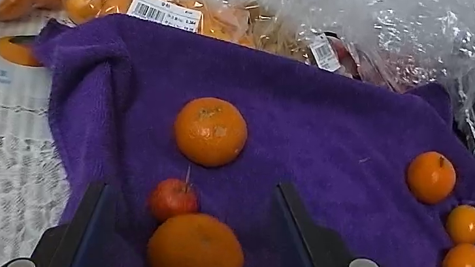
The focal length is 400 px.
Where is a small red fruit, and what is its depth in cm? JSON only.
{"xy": [174, 198], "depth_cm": 18.2}
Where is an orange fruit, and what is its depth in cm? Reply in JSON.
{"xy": [196, 257], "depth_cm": 14.8}
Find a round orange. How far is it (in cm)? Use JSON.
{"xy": [432, 174], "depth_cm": 26.7}
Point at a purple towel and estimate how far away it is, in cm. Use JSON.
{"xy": [345, 139], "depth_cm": 31.2}
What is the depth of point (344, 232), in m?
0.225
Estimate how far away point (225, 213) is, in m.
0.208
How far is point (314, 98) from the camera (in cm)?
32.7
